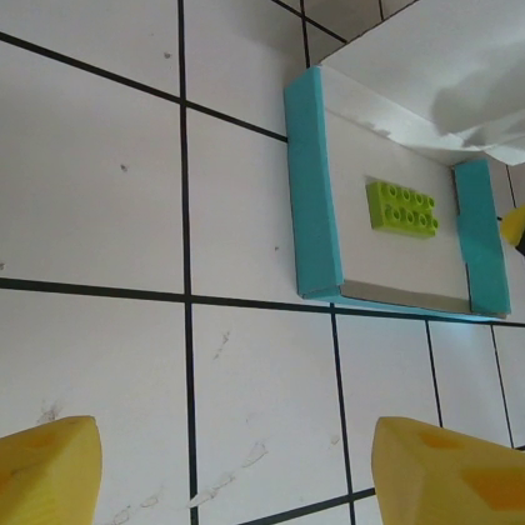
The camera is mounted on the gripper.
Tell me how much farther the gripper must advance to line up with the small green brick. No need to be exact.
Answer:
about 249 mm
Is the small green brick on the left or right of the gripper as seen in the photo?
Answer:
right
